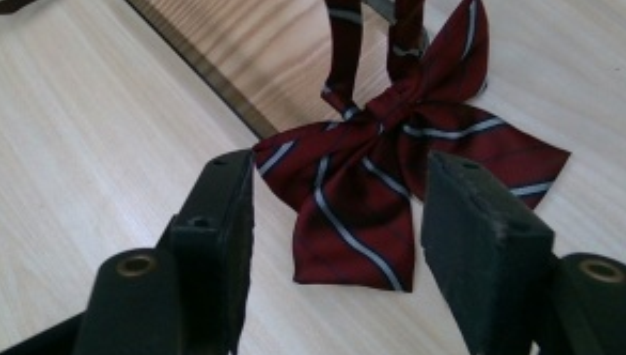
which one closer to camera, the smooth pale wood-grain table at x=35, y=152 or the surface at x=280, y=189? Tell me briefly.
The surface at x=280, y=189 sits closer.
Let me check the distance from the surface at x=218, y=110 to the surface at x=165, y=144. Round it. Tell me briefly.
The distance is about 4 centimeters.
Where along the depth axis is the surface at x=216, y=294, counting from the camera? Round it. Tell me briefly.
The depth is 7 centimeters.
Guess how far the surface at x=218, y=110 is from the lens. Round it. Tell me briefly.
It's about 27 centimeters away.
